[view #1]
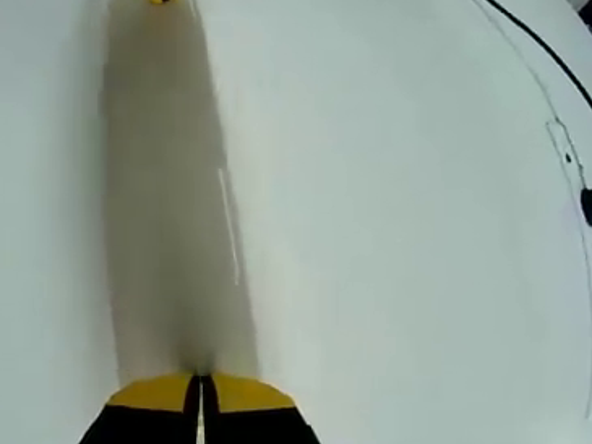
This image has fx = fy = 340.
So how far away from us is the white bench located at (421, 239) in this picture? ~0.186 metres
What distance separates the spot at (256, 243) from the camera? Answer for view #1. ~0.162 metres
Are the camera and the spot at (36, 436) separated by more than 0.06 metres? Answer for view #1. yes
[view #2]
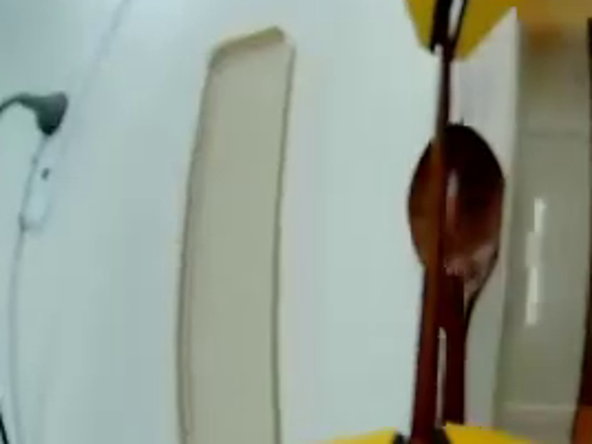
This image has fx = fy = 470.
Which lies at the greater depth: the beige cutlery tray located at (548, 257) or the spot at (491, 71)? the spot at (491, 71)
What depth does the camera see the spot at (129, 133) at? ~0.291 metres
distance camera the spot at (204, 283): ~0.226 metres
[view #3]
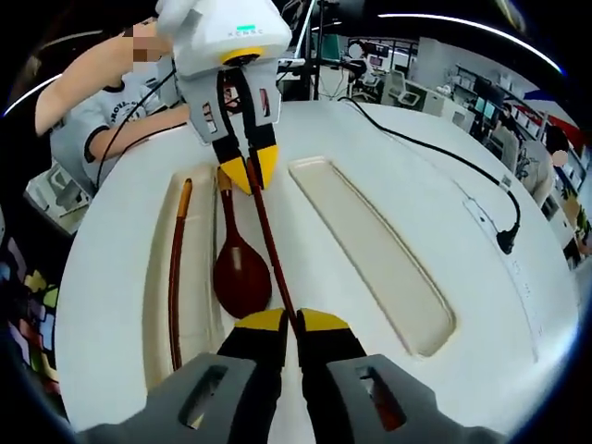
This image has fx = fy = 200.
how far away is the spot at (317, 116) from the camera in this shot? ~0.371 metres
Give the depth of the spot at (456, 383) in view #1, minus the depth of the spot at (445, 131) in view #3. -0.260 metres
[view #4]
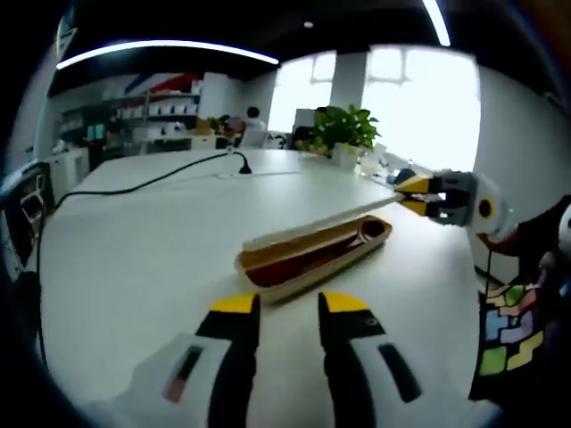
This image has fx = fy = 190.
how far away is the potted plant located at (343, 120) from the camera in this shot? ~0.900 metres
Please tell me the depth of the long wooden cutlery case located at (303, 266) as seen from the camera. ~0.166 metres
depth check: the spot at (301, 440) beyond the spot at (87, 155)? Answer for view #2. no
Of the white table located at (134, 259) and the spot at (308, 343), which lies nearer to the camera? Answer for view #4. the spot at (308, 343)
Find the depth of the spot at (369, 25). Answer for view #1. ~0.227 metres
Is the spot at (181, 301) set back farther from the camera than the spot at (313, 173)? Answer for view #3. no
